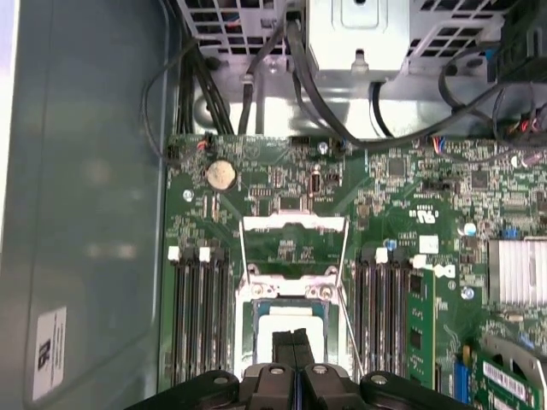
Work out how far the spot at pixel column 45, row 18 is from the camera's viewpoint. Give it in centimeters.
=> roughly 12 cm
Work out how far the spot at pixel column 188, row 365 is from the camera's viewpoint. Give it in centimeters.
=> roughly 23 cm
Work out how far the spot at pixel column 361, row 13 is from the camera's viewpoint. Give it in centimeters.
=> roughly 16 cm
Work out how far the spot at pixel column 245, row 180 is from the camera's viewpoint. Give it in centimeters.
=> roughly 24 cm
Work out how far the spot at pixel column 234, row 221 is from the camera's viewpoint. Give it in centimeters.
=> roughly 24 cm
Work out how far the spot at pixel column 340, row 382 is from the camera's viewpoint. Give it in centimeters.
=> roughly 10 cm
